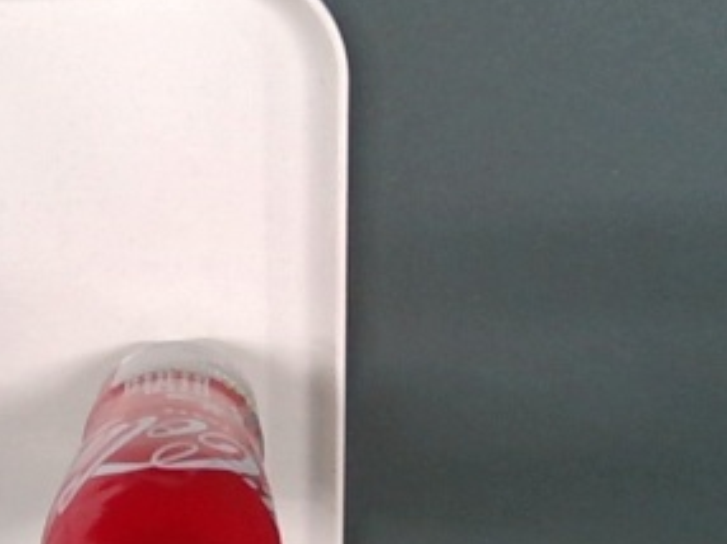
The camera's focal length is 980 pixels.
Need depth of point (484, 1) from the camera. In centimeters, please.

around 31.5 cm

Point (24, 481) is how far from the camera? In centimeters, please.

around 31.6 cm

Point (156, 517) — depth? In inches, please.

around 7.4 in

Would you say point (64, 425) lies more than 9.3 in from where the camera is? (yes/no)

yes

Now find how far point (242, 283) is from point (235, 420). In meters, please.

around 0.073 m

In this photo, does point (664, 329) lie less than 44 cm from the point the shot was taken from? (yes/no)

yes

